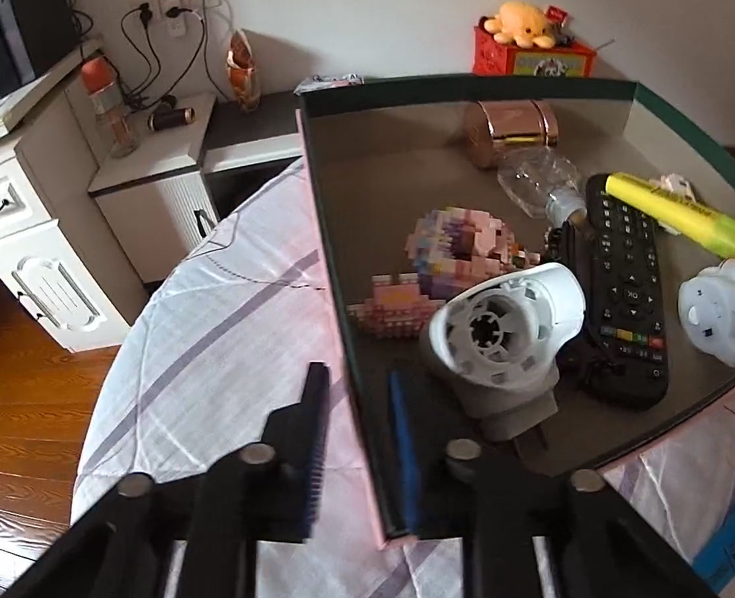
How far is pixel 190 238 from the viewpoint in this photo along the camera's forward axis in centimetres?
94.9

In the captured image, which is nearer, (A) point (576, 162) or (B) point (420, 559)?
(B) point (420, 559)

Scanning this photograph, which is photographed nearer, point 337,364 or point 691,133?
point 337,364

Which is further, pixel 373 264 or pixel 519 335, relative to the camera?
pixel 373 264

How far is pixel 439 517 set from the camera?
0.07 metres

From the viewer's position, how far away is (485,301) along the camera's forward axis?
0.14 m

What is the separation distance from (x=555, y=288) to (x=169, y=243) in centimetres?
101.1

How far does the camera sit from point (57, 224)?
0.65 m

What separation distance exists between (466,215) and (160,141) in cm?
92.1

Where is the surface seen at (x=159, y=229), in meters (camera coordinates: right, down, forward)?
(-0.516, -0.167, 0.908)

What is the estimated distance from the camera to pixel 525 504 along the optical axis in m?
0.07

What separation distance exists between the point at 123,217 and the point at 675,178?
103.6 cm

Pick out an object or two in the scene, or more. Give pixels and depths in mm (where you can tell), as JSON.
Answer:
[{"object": "black remote", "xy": [626, 291], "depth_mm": 167}, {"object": "white toy", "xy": [725, 307]}, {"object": "white round gadget", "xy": [503, 331], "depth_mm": 136}, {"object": "yellow highlighter", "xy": [685, 221], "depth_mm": 159}]

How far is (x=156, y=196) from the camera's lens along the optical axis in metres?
0.83

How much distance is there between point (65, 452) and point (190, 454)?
3.416 ft

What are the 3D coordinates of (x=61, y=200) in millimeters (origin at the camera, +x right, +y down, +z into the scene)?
(-646, -197, 662)

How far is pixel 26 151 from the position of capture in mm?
529

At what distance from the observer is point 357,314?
0.562 ft
